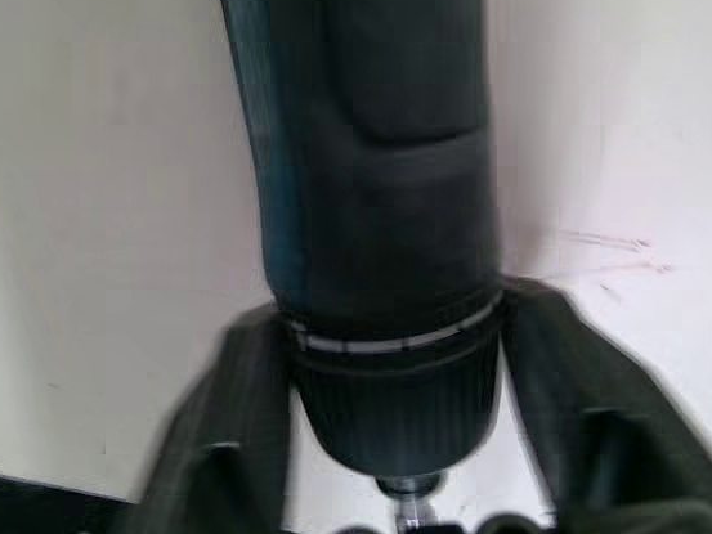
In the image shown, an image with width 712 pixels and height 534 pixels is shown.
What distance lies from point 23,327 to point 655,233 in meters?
0.141

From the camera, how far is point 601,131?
8.9 centimetres

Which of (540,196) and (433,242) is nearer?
(433,242)

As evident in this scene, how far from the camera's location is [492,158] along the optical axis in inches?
3.25

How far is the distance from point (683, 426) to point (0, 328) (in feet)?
0.460

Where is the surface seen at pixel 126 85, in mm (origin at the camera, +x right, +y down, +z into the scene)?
(-41, -33, 90)

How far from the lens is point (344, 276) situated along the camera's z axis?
0.073m

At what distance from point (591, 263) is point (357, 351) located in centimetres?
5.4

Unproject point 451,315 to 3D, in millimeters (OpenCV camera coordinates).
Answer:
(14, 7, 77)

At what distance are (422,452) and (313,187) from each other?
4.8cm

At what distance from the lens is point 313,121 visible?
0.067 m

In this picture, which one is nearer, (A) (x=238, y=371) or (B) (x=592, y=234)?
(A) (x=238, y=371)

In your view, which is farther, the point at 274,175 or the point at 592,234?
the point at 592,234

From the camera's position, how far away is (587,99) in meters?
0.087

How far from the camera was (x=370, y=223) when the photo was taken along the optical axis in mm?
70

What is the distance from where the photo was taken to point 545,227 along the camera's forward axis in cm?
9.7

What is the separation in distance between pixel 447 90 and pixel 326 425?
5.7 cm

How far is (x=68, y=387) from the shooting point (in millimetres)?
126

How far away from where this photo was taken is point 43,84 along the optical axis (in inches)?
3.70

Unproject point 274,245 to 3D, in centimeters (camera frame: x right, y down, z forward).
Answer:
(-1.2, -0.3, 7.6)

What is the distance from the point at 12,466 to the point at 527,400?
0.468 ft
